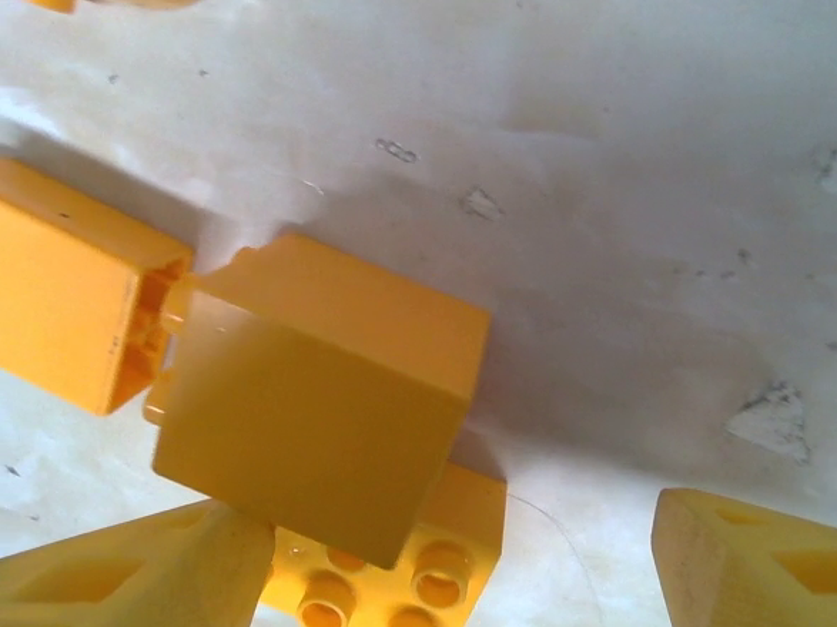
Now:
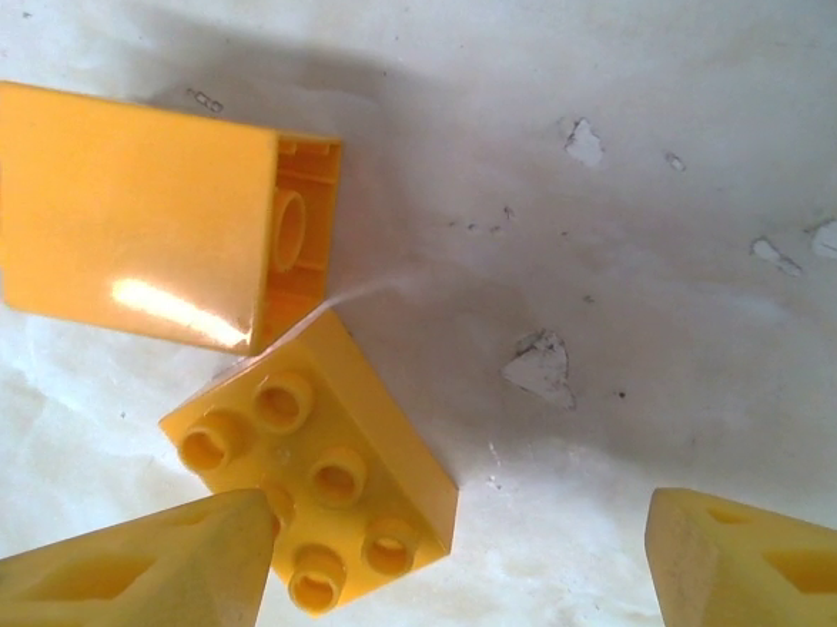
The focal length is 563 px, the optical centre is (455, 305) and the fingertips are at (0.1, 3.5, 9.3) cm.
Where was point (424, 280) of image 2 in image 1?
[643, 332]
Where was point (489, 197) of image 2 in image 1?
[723, 240]
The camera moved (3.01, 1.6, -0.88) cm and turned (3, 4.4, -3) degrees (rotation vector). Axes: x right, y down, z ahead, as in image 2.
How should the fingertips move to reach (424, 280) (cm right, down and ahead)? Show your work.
Same point in image 1: (643, 332)
Lens distortion: small
With the camera's turn undone = (643, 332) rotated by (-3, -4.4, 3) degrees = (594, 369)
Parallax in x = 594 - 424 = 170 px
Pixels from centre = 594 - 455 = 139 px
Depth = (focal length × move right - pixels from centre × move ahead) / parallax = (563 × 3.01 - 139 × (-0.88)) / 170 = (1694.63 - (-122.32)) / 170 = 1816.95 / 170 = 10.7 cm
Right of the camera = (x - centre x) × depth / focal length = (424 - 455) × 10.7 / 563 = -0.6 cm
Down from the camera = (y - centre y) × depth / focal length = (280 - 305) × 10.7 / 563 = -0.5 cm
Offset = (right, down, depth) - fingertips = (-0.6, -0.5, 10.7) - (0.1, 3.5, 9.3) = (-0.7, -4.0, 1.4) cm
Would closing now pinch that exact spot? no
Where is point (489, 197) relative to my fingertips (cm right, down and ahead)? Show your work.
Same point in image 1: (723, 240)
Lens distortion: small
With the camera's turn undone = (723, 240) rotated by (-3, -4.4, 3) degrees = (673, 284)
Parallax in x = 673 - 489 = 184 px
Pixels from centre = 673 - 455 = 218 px
Depth = (focal length × move right - pixels from centre × move ahead) / parallax = (563 × 3.01 - 218 × (-0.88)) / 184 = (1694.63 - (-191.84)) / 184 = 1886.47 / 184 = 10.3 cm
Right of the camera = (x - centre x) × depth / focal length = (489 - 455) × 10.3 / 563 = 0.6 cm
Down from the camera = (y - centre y) × depth / focal length = (197 - 305) × 10.3 / 563 = -2.0 cm
Offset = (right, down, depth) - fingertips = (0.6, -2.0, 10.3) - (0.1, 3.5, 9.3) = (0.5, -5.5, 1.0) cm
Would closing now pinch that exact spot? no
